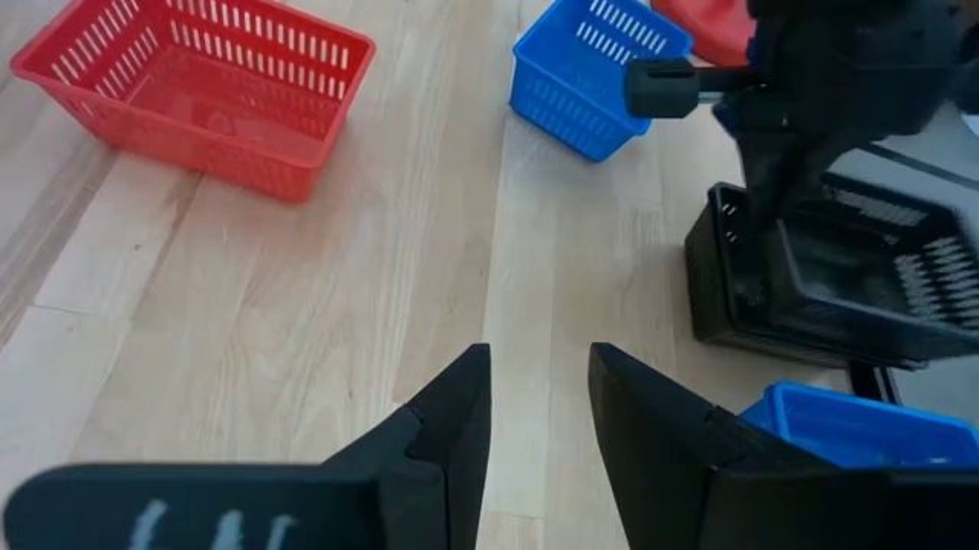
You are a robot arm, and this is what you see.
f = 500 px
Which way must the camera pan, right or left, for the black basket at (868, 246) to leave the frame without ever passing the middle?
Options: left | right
left
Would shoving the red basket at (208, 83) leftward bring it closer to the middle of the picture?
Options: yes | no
no
